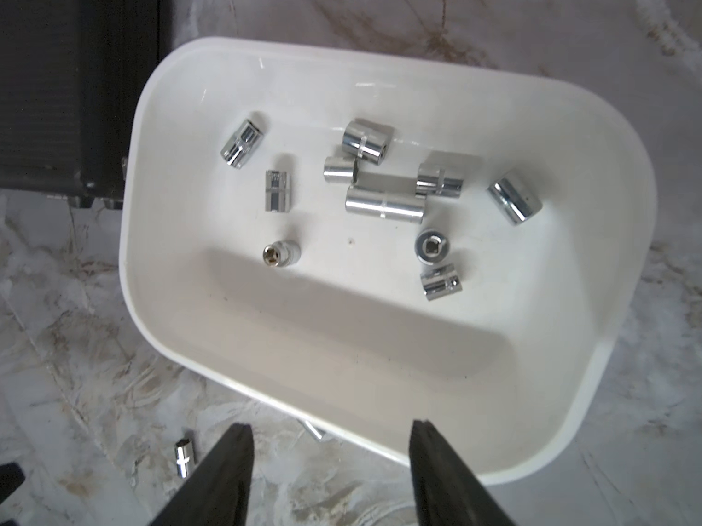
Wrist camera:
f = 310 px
How far away does the white box at [328, 351] sit from the point where this was shot? Round it.
=> 21 cm
Does pixel [459, 298] fall at a range of less than 10 cm from the camera? (yes/no)
=> no
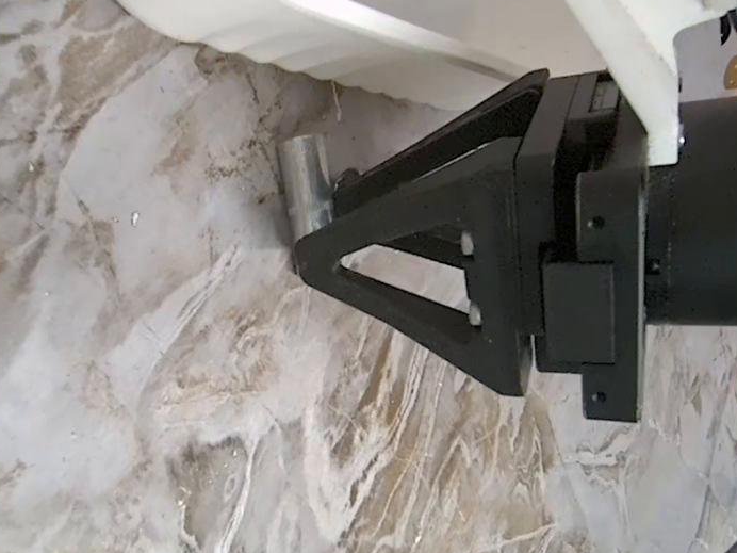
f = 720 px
How far away does the small chrome socket at [312, 179] sit from the point where this was shot? Round it.
=> 26 cm
Does pixel [349, 374] fall at a range of less than 10 cm from the camera? (yes/no)
=> no
